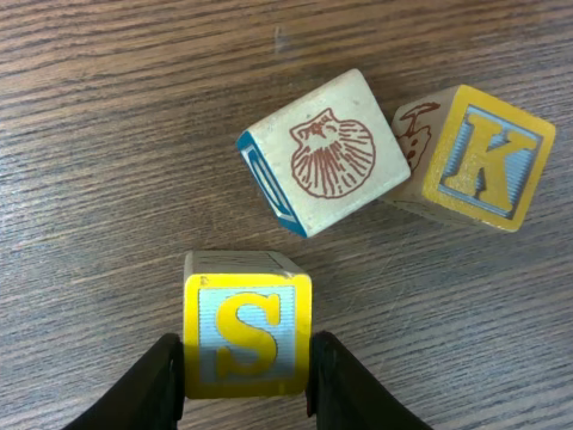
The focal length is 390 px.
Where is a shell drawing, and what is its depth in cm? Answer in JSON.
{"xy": [322, 166], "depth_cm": 9.0}
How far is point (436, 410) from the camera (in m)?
0.132
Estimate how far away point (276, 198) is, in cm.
10.1
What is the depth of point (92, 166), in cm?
11.2
